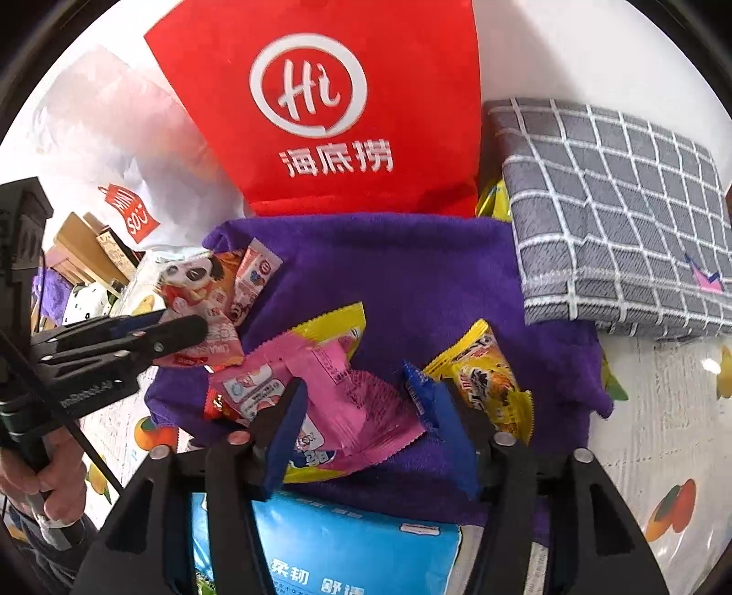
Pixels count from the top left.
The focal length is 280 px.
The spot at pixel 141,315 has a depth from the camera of 0.145 m.
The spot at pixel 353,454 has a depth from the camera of 0.138 m.
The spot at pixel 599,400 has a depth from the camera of 0.121 m.
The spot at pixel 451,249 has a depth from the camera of 0.223 m.
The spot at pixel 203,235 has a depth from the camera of 0.281 m.
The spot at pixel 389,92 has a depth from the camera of 0.138 m.
